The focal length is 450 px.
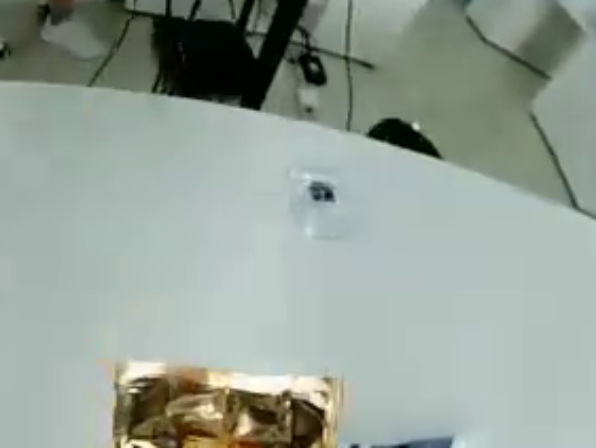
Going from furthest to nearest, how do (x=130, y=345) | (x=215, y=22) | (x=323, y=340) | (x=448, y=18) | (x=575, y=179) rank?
(x=448, y=18) → (x=575, y=179) → (x=215, y=22) → (x=323, y=340) → (x=130, y=345)

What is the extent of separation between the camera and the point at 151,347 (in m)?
0.26

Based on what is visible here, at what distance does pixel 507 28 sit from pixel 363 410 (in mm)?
3606

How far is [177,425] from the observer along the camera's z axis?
10.7 cm

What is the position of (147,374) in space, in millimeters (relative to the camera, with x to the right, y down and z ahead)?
(-40, 40, 110)

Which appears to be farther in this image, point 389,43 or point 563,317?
point 389,43

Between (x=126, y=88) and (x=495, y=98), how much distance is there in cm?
216.8

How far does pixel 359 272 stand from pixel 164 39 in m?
1.51

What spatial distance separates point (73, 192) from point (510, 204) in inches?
18.98

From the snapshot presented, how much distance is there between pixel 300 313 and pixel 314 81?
1.62 m

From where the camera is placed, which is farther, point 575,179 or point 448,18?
point 448,18

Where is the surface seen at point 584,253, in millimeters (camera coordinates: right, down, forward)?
(421, 27, 557)

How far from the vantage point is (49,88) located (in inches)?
13.41

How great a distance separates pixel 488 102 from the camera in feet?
8.10

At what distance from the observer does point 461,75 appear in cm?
251.5

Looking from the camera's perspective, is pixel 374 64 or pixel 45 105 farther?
pixel 374 64

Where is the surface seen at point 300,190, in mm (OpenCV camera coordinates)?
(2, -29, 382)

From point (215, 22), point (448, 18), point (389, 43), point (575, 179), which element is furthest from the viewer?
point (448, 18)

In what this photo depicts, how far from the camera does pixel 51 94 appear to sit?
1.109 ft

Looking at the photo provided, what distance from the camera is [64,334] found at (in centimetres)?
24.1

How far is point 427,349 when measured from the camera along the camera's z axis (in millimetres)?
345

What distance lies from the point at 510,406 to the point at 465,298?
109mm

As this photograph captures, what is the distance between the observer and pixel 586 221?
0.61 meters
